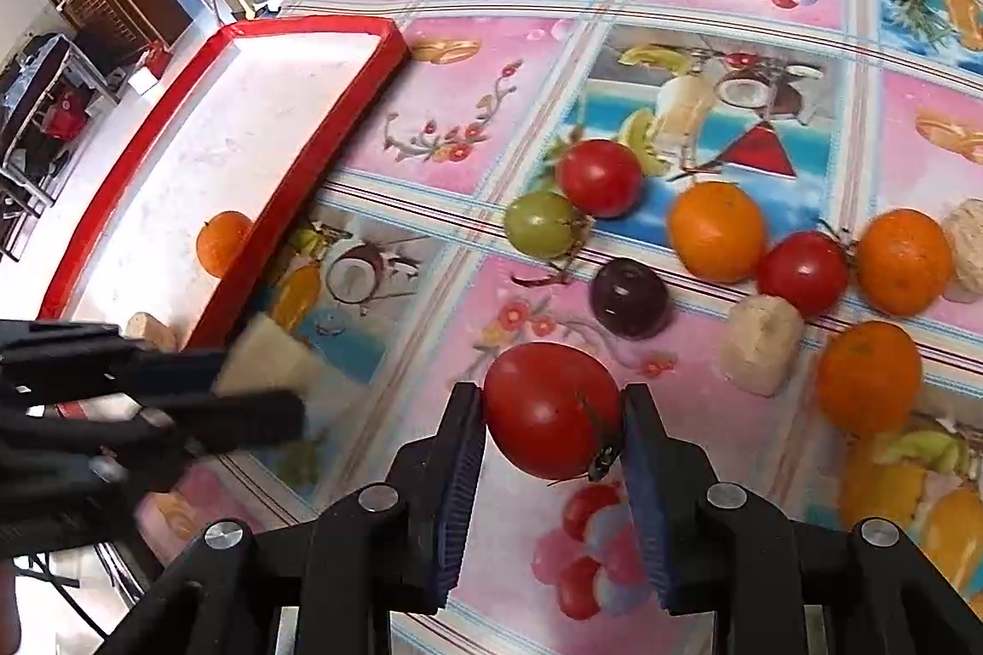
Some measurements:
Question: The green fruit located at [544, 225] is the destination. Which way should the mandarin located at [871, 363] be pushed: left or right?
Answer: left

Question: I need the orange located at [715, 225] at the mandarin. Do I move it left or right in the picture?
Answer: right

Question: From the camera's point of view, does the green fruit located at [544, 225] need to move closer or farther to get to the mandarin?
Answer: closer

